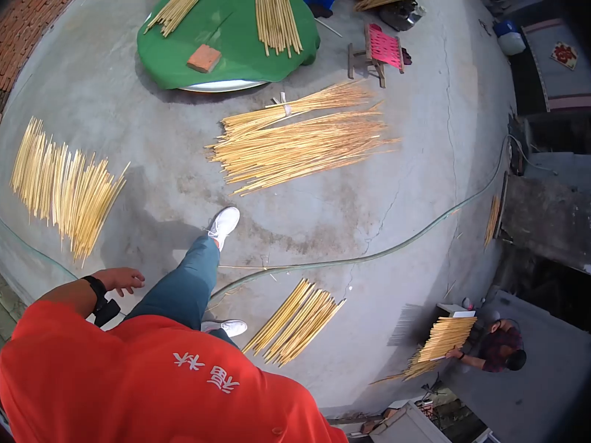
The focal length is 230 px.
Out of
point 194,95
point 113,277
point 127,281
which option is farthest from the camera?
point 194,95

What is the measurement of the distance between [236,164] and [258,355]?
3.641 feet

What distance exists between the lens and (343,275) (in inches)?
49.65

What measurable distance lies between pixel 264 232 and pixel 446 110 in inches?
63.71

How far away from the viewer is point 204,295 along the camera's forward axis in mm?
560

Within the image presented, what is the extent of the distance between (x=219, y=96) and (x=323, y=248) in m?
0.972

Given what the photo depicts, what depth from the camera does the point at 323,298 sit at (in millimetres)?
1238

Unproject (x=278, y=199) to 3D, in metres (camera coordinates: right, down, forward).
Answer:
(-0.085, -0.109, 1.120)

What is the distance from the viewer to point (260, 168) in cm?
107.1

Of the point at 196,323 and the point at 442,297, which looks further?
the point at 442,297

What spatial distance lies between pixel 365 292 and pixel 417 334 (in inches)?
31.16

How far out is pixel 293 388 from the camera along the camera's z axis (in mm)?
259

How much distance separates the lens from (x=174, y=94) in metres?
0.915

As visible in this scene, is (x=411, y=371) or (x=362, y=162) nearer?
(x=362, y=162)

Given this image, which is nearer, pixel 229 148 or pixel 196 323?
pixel 196 323

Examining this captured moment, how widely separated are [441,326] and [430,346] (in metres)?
0.167

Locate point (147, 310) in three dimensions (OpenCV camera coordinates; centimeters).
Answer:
(-33.5, 20.7, 40.9)

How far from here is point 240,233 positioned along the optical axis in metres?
1.089

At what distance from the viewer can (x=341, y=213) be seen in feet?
3.951

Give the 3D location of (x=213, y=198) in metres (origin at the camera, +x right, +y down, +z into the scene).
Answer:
(-0.394, -0.112, 1.037)

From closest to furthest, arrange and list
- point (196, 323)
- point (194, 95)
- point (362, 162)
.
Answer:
point (196, 323)
point (194, 95)
point (362, 162)

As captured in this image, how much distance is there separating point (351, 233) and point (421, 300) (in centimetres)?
87.5

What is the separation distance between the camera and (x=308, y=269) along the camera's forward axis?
1197 millimetres
